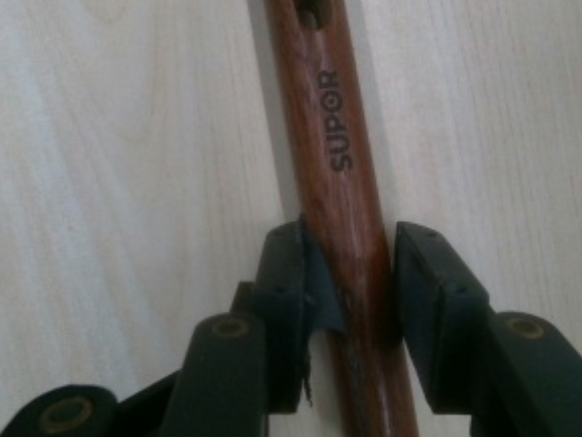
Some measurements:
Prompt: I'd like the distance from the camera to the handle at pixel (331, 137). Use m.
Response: 0.085

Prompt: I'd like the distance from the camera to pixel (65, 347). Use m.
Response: 0.116

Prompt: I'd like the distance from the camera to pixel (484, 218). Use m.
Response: 0.111

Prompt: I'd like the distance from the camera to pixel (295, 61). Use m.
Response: 0.085

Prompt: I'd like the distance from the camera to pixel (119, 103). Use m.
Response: 0.112

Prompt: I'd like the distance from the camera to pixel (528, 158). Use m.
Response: 0.110

